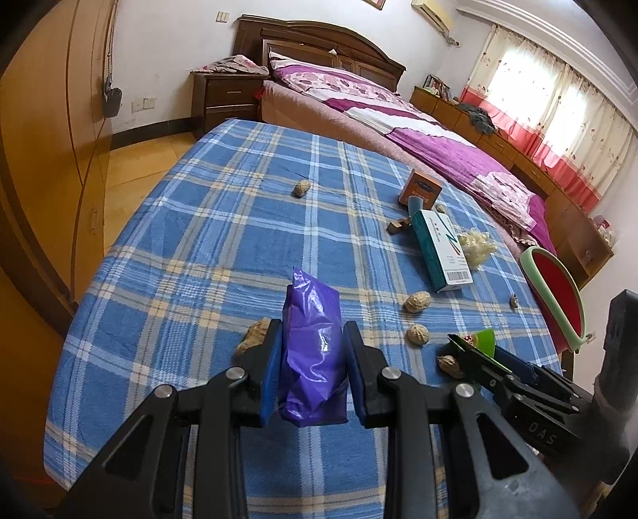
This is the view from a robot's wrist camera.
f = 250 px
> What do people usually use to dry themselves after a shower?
A towel
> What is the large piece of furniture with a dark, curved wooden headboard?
A bed
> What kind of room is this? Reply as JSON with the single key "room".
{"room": "bedroom"}
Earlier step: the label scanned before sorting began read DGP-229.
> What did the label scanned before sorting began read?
DGP-229
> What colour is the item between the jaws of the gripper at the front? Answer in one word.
Purple
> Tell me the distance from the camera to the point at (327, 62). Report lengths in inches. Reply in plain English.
Close to 63.3 inches.
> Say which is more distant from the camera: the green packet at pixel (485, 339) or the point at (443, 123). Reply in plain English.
Farther: the point at (443, 123)
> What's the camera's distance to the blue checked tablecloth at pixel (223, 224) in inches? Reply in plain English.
The camera is 8.2 inches from the blue checked tablecloth at pixel (223, 224).
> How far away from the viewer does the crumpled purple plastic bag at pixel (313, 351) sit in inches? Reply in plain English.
3.9 inches, roughly.
